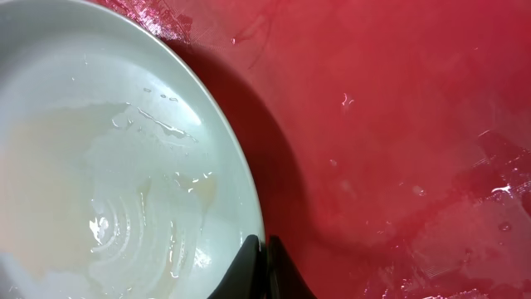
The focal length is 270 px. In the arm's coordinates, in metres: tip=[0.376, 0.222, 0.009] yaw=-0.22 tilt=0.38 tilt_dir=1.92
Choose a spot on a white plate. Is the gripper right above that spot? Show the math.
White plate: at (129, 207)
Where the gripper would land: (269, 231)
Gap right in the picture ≈ -0.063 m
Gap up in the picture ≈ 0.006 m
Picture right, in the arm's axes = (cos(yaw), sin(yaw)) = (cos(-0.22), sin(-0.22)) = (0.976, -0.218)
Picture up, in the arm's axes = (-sin(yaw), cos(yaw)) = (0.218, 0.976)
Move = gap right × picture right + gap up × picture up = -0.063 × (0.976, -0.218) + 0.006 × (0.218, 0.976) = (-0.060, 0.020) m
New position = tip + move = (0.376, 0.222) + (-0.060, 0.020) = (0.316, 0.242) m
Length of the move = √((-0.060)² + 0.020²) = 0.063 m
Lined up (within 0.02 m)? 0.063 ≥ 0.02, so no
